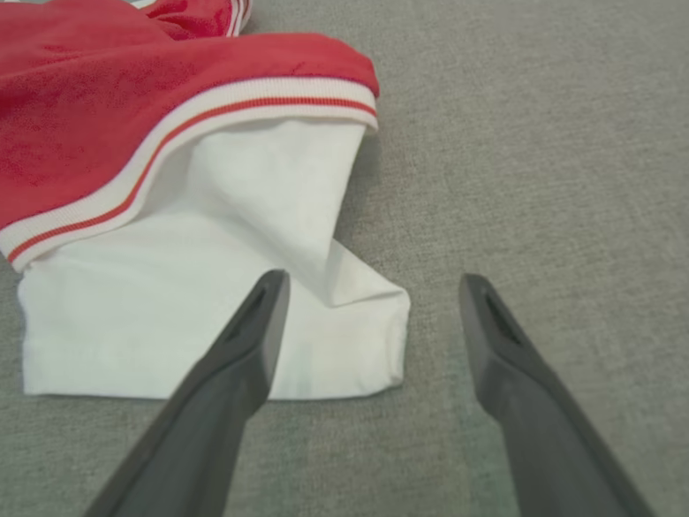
the surface at (518, 73) depth:
18.4 cm
the surface at (179, 313) depth:
14.2 cm
the surface at (344, 344) depth:
12.9 cm
the surface at (25, 225) depth:
16.1 cm
the surface at (655, 110) depth:
16.1 cm
the surface at (62, 35) depth:
18.6 cm
the surface at (625, 440) camera range:
10.6 cm
